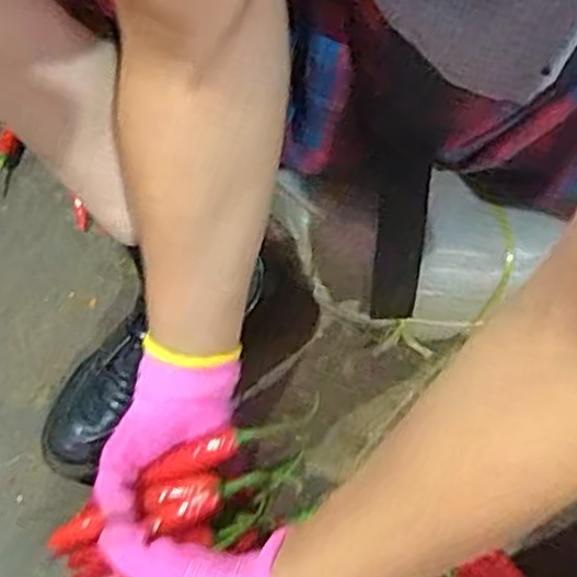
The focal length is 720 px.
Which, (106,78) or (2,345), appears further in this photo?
(2,345)

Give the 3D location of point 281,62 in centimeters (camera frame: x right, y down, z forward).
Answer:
(-0.5, -11.2, 38.1)

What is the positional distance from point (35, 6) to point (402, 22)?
0.628ft

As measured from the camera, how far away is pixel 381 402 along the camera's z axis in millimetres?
603

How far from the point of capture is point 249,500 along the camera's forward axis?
468mm

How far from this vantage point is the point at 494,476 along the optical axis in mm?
280

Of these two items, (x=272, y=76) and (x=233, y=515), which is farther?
(x=233, y=515)

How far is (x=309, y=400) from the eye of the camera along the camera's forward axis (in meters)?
0.60

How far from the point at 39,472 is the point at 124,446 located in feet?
0.46

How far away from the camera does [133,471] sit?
460mm

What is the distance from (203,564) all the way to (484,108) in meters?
0.33

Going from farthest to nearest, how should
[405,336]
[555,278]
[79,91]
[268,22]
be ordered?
[405,336]
[79,91]
[268,22]
[555,278]

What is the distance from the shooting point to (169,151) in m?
0.38

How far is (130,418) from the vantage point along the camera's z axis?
0.47m

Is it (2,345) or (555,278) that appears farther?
(2,345)

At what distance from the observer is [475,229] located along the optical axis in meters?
0.54

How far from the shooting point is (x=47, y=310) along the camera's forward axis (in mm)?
629

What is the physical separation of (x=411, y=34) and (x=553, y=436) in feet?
0.77

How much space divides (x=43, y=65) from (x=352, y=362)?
34.3 cm

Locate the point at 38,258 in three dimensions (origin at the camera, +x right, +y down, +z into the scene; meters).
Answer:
(-0.231, -0.026, 0.651)

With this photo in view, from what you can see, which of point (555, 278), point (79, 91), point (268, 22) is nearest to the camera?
point (555, 278)

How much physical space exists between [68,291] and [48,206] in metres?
0.09

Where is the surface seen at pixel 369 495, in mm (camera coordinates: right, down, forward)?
(35, 92, 316)
